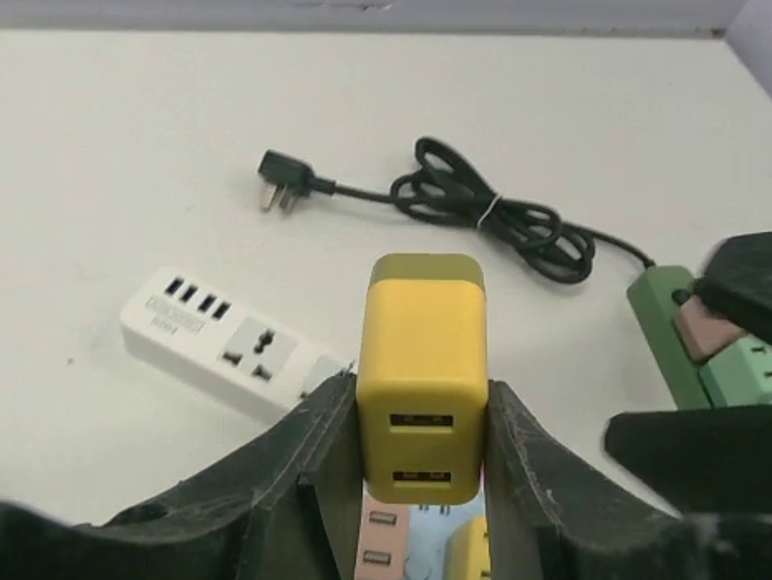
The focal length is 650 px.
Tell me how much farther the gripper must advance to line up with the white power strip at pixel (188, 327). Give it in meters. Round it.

Still 0.14 meters.

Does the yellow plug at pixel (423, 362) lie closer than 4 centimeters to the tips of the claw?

yep

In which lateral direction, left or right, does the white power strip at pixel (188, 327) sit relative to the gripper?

For the white power strip at pixel (188, 327), it's left.

